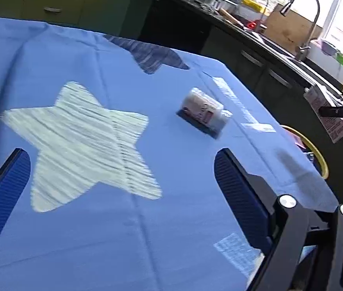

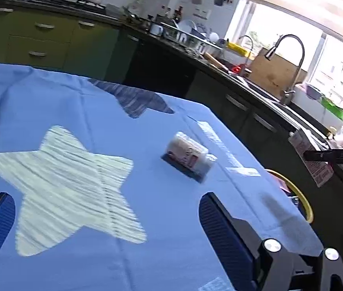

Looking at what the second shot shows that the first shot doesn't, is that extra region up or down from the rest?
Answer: up
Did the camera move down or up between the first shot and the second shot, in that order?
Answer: up
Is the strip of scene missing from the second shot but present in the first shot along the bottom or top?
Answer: bottom
